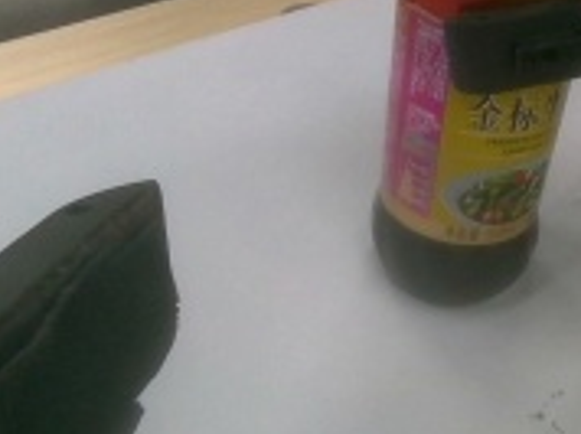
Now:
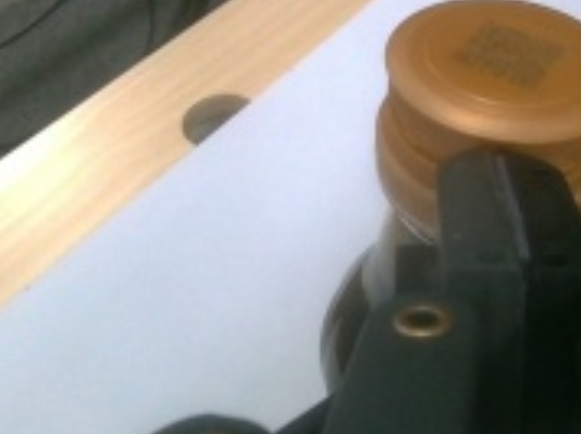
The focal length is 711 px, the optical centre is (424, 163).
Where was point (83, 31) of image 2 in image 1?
hidden
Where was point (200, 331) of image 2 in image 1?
[270, 111]
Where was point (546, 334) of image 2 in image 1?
on the gripper
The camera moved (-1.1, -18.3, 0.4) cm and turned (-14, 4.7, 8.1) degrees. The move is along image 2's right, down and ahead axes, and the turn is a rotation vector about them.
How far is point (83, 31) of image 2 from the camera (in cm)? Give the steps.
Match in image 1: hidden, so can't triangulate
Depth ~ 149.8 cm
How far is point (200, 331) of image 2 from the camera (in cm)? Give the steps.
Match in image 1: (270, 111)
Lens distortion: small
With the camera's turn undone = (270, 111) rotated by (14, -4.7, -8.1) degrees = (180, -45)
Shift in y = -45 - 331 = -376 px
Pixels from centre = -45 - 163 = -208 px
Depth = (focal length * move down - pixels from centre * move ahead) / shift = (711 * (-18.3) - (-208) * 0.4) / (-376) = (-13011.3 - (-83.2)) / (-376) = -12928.1 / (-376) = 34.4 cm
